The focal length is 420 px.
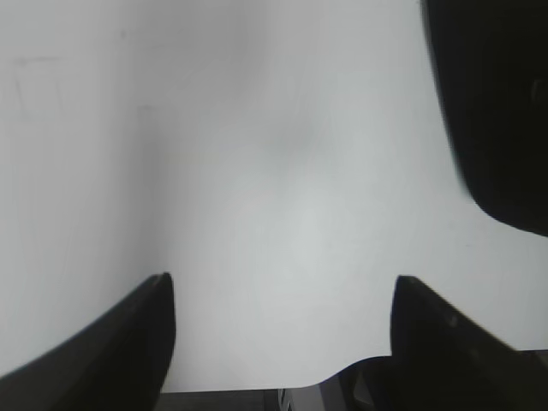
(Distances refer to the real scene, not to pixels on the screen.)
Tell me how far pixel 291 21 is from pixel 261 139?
2.72 inches

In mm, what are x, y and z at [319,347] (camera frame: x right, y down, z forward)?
(29, 102, 280)

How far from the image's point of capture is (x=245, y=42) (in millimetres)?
244

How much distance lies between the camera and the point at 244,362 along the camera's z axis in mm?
282

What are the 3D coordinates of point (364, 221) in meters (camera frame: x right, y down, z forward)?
(0.056, 0.017, 0.266)

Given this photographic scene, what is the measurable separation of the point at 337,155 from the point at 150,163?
114 millimetres

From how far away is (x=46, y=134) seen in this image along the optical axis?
0.252 meters

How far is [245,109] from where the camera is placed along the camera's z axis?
9.89 inches

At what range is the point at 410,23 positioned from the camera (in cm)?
24.2

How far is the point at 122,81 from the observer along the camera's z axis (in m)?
0.246

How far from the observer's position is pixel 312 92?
250mm

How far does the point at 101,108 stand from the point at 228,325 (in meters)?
0.157

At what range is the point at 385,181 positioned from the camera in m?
0.262

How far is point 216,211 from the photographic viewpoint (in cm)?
26.3

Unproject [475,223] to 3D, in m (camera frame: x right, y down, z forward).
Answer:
(0.126, 0.019, 0.268)

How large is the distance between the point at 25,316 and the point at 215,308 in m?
0.122

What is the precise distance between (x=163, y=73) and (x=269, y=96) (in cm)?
6.3

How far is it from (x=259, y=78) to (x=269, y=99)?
0.044 feet
